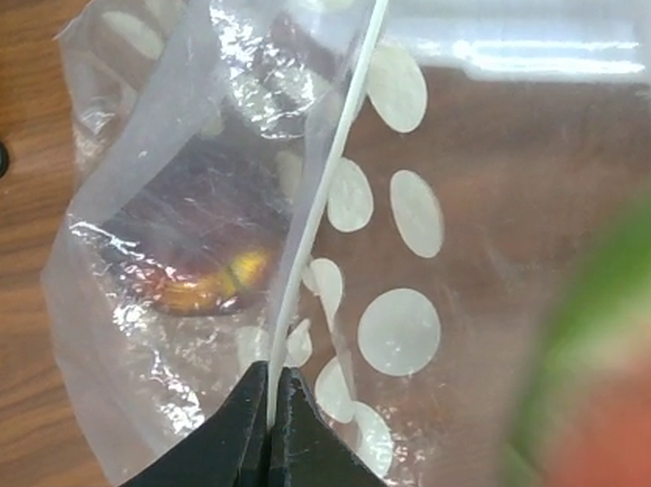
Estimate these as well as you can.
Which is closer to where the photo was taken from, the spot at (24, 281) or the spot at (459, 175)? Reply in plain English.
When the spot at (24, 281) and the spot at (459, 175) are compared by distance to the camera, the closer is the spot at (459, 175).

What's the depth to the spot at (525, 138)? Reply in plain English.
Seen from the camera, the spot at (525, 138) lies at a depth of 27.1 centimeters.

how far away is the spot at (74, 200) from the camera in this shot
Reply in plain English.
The scene depth at the spot at (74, 200) is 30.9 centimeters.

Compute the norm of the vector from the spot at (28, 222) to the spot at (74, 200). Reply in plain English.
A string stretched from the spot at (28, 222) to the spot at (74, 200) would measure 2.9 centimeters.

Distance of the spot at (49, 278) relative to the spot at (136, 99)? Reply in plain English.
From the spot at (136, 99) to the spot at (49, 278) it is 10.6 centimeters.

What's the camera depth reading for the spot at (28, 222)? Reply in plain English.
The spot at (28, 222) has a depth from the camera of 31.4 centimeters.

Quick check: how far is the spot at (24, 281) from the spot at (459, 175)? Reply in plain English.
A straight line from the spot at (24, 281) to the spot at (459, 175) would be 23.0 centimeters long.

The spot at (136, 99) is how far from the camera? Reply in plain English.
The spot at (136, 99) appears at a camera distance of 29.5 centimeters.

